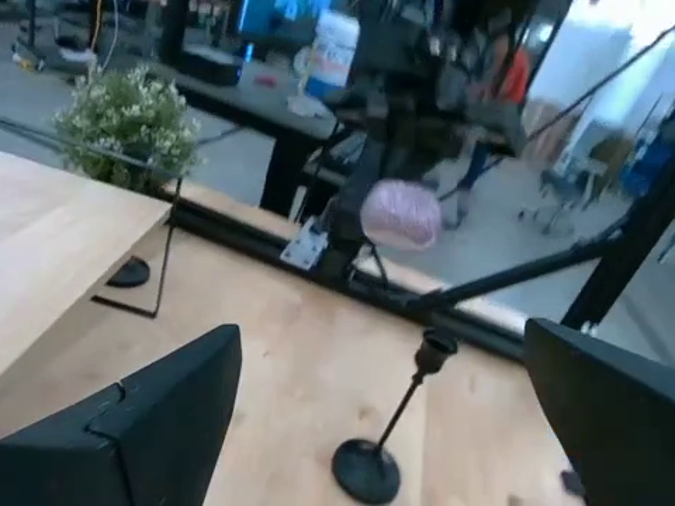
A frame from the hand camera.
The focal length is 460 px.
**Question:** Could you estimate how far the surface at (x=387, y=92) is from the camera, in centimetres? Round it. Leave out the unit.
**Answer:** 37

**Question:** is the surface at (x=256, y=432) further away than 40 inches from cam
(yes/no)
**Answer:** no

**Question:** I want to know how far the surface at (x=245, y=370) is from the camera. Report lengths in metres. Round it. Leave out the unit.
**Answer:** 0.50

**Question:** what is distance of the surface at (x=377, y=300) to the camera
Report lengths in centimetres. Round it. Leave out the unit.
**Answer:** 70

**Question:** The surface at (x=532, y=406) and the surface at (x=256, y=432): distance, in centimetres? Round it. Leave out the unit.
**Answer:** 39

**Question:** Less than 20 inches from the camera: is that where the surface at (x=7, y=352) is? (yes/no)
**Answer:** yes

